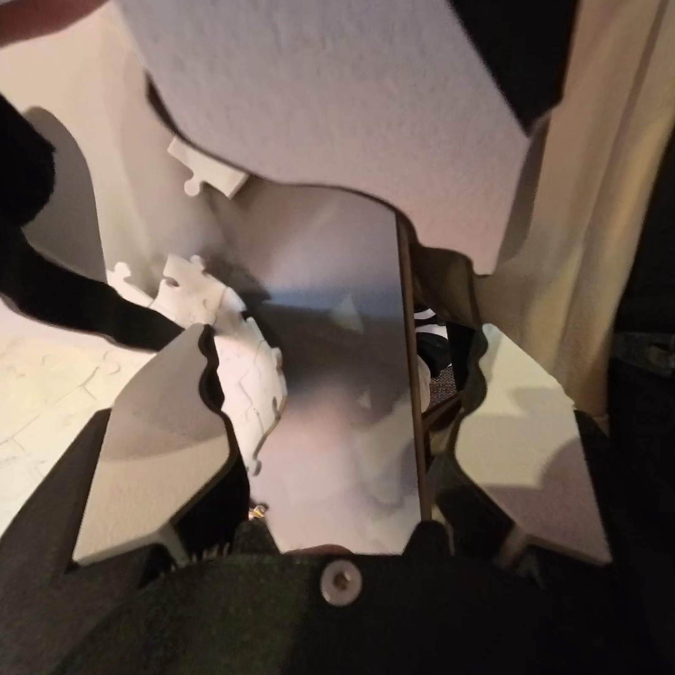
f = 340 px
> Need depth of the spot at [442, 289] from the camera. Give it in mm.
182 mm
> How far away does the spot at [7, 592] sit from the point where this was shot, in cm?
5.1 cm
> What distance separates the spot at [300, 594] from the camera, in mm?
47 mm
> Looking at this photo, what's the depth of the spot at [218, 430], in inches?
3.1 in
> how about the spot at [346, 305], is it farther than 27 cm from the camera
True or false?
false
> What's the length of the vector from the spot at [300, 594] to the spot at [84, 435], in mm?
62 mm
